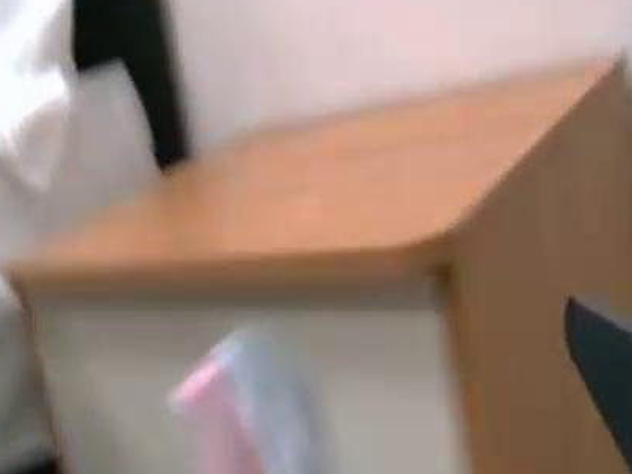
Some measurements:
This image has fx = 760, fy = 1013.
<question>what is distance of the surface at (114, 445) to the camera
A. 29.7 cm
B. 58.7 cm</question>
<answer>B</answer>
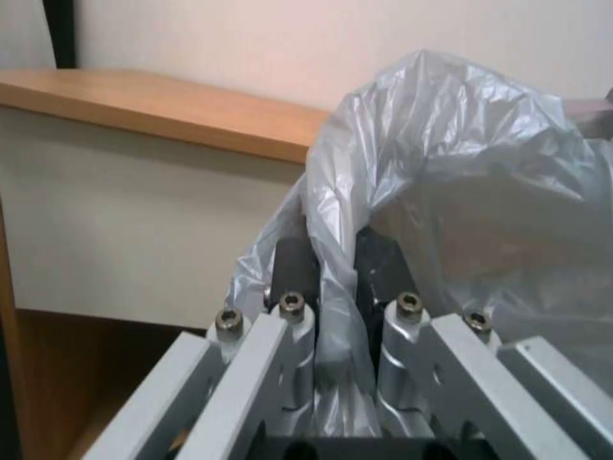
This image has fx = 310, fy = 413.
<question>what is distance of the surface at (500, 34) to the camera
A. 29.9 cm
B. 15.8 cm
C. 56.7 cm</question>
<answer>C</answer>
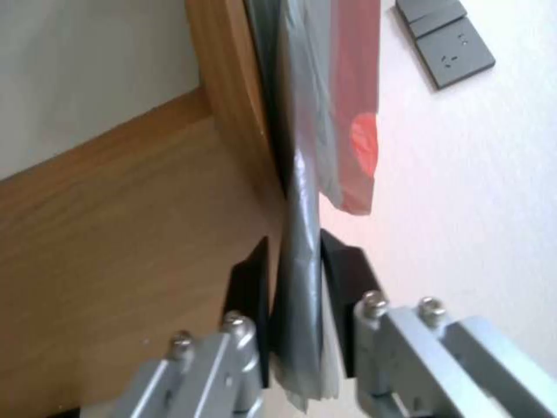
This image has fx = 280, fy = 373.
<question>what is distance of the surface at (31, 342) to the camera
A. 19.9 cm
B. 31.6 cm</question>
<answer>A</answer>
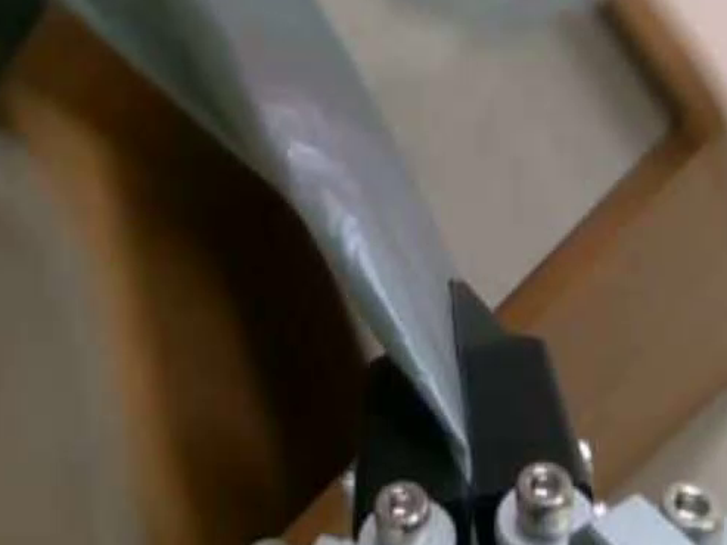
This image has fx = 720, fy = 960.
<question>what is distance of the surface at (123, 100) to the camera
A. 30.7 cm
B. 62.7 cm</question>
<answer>B</answer>
